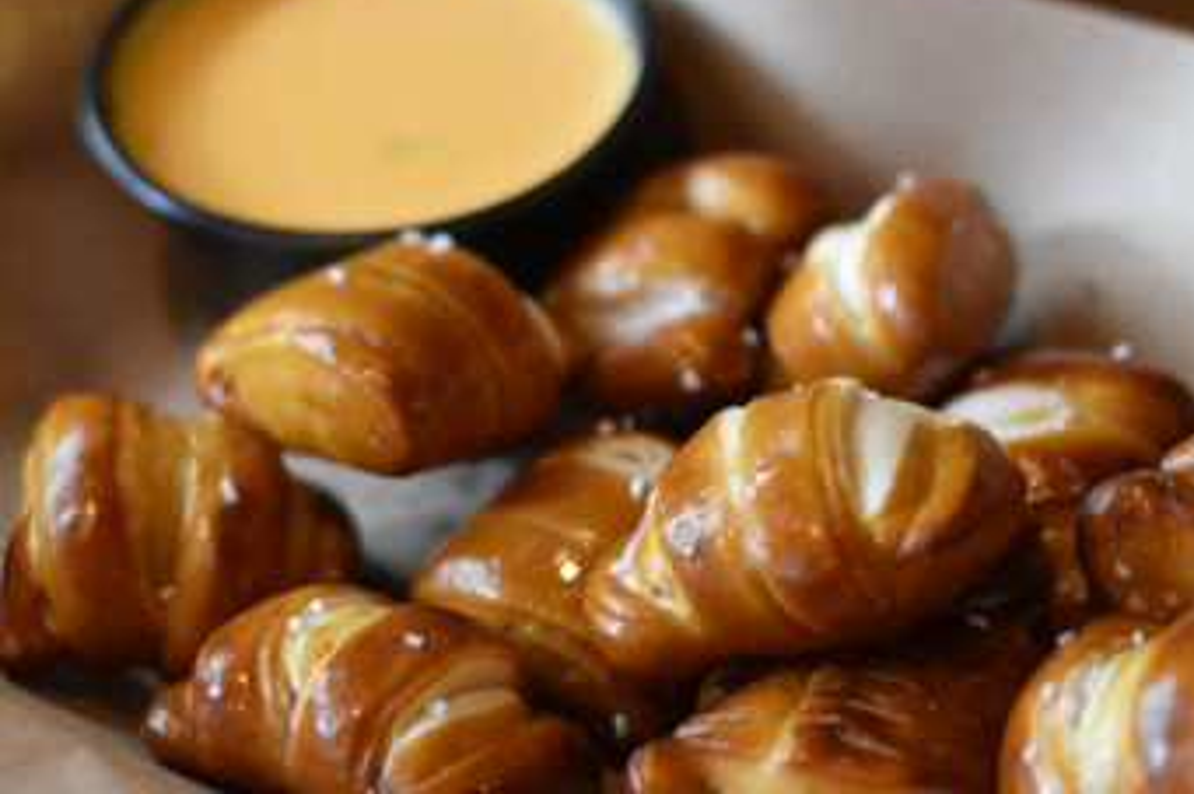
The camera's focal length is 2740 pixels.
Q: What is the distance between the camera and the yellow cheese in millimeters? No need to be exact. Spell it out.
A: Three hundred forty-one millimetres.
